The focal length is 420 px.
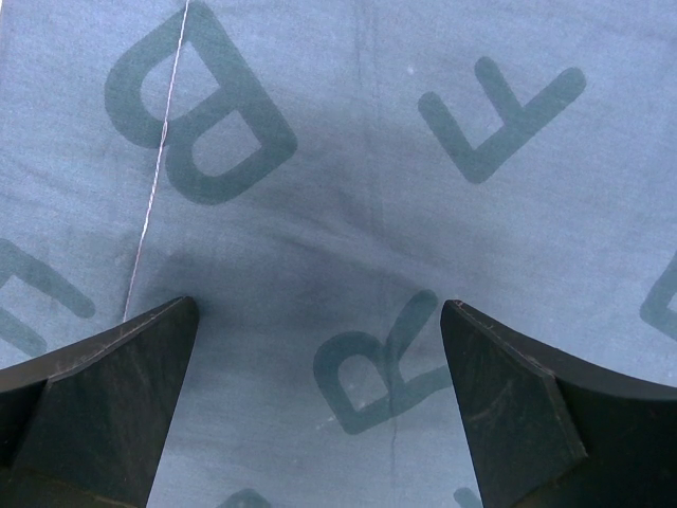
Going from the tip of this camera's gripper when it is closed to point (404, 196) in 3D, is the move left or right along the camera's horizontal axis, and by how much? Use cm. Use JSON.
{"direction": "right", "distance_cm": 3.1}

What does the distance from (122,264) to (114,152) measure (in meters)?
0.037

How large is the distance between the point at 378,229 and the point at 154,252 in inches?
3.07

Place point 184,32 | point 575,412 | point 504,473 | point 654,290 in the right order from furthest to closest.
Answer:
point 654,290
point 184,32
point 504,473
point 575,412

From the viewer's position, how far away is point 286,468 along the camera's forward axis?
16.9 centimetres

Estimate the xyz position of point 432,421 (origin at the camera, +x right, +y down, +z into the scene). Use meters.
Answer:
(0.041, 0.068, 0.174)

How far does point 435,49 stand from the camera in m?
0.137

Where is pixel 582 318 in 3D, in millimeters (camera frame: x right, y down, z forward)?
(104, 24, 171)

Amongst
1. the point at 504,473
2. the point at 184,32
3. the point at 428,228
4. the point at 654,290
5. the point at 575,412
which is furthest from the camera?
the point at 654,290

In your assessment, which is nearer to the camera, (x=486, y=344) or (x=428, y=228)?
(x=486, y=344)

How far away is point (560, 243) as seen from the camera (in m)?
0.162

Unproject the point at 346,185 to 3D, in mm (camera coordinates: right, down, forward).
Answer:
(4, -26, 144)

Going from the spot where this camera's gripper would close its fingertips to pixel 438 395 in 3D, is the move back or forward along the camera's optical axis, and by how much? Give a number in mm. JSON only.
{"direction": "forward", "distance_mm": 21}

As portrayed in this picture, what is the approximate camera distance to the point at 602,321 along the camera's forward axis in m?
0.173

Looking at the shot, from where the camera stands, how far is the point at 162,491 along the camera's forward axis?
0.164 m

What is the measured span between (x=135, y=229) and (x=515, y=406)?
0.407 feet

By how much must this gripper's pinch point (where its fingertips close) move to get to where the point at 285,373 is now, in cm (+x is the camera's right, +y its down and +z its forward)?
(-1.3, 2.6, 0.9)

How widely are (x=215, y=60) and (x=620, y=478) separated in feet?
0.465

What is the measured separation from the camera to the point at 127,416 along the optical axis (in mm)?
101

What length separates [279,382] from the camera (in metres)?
0.159

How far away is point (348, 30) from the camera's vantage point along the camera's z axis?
0.132 m

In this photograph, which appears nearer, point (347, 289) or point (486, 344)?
point (486, 344)

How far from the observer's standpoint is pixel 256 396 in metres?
0.159

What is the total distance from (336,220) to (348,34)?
0.061 metres

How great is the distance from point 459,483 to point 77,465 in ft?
0.523

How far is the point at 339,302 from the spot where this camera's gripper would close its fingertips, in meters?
0.009

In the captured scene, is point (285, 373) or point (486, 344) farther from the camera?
point (285, 373)
